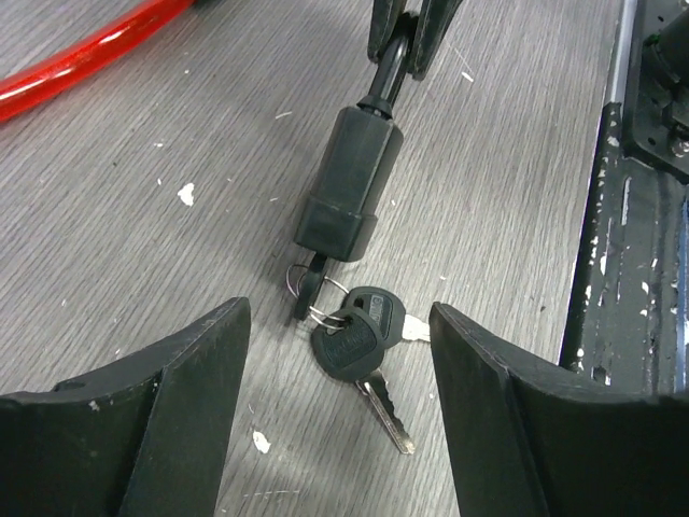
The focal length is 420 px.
the surface at (430, 107) depth from viewpoint (mm): 242
the metal rail located at (646, 215) depth estimate (mm): 260
the surface at (512, 406) camera distance (mm): 75
estimated 3D distance, the metal rail located at (646, 215) to the surface at (488, 226) (mm): 119
far object the surface at (165, 346) vs the surface at (488, 226): surface at (488, 226)
